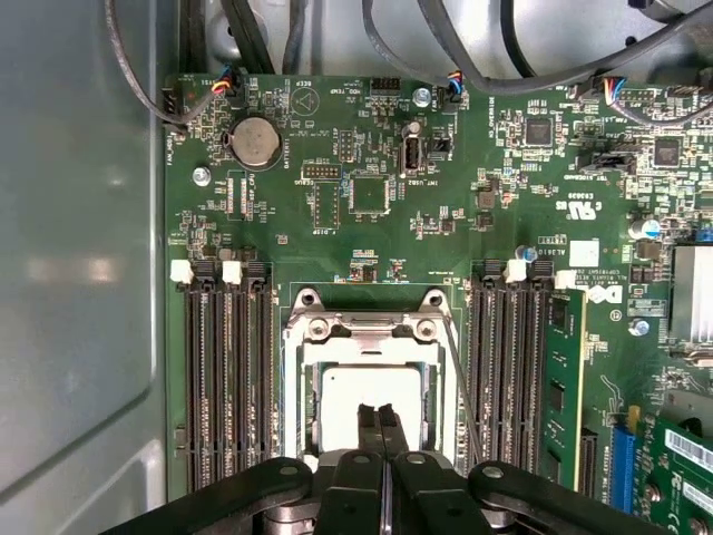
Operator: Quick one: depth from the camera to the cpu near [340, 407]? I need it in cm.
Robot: Estimated at 19.1 centimetres.
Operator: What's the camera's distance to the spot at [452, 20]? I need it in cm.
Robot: Looks like 20.6 centimetres.
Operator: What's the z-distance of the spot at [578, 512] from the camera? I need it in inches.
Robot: 3.5 inches, roughly.
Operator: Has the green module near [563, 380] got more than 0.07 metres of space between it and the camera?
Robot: yes
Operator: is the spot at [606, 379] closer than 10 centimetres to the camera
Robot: no
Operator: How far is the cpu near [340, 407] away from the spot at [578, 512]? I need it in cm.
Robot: The distance is about 11.5 centimetres.
